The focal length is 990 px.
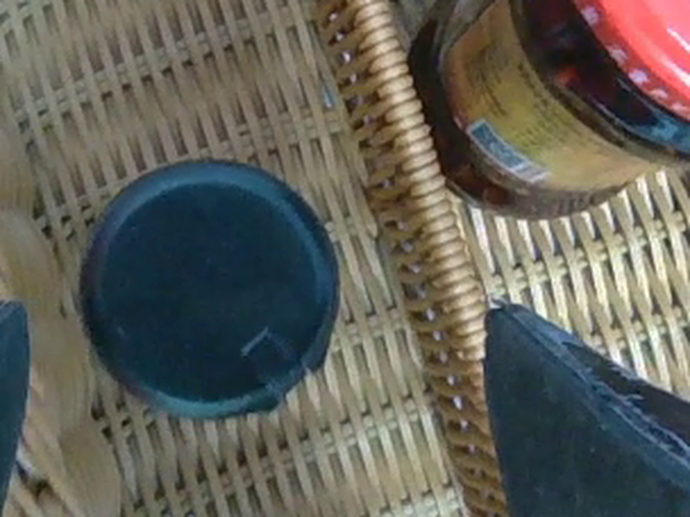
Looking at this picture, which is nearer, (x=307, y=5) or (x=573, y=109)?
(x=573, y=109)

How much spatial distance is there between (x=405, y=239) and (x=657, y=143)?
3.71 inches

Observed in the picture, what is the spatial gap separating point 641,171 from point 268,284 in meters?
0.083

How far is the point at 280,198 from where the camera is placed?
15.3cm

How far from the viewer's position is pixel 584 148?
0.185 m

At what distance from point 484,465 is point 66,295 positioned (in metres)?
0.111

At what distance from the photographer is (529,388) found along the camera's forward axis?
12.9 centimetres

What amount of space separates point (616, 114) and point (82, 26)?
0.505ft

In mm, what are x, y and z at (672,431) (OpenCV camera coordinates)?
(31, 16, 97)

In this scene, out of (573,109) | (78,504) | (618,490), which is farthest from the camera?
(78,504)

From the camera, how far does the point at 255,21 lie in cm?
26.1

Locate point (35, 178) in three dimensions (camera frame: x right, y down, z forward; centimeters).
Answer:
(-8.1, -2.1, 24.9)

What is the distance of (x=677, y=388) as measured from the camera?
0.896 ft

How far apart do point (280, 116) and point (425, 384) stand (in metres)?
0.080

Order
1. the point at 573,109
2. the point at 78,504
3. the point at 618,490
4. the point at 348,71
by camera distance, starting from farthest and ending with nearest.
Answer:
the point at 348,71
the point at 78,504
the point at 573,109
the point at 618,490

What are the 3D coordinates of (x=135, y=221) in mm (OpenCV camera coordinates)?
(-32, -6, 149)

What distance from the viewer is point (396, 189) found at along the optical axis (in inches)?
9.29

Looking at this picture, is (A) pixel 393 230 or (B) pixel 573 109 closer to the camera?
(B) pixel 573 109

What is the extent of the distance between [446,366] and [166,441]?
74 mm

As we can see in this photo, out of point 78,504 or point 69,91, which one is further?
point 69,91

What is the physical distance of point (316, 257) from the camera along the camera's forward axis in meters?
0.154

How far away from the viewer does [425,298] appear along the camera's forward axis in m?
0.239

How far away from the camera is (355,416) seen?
260 millimetres
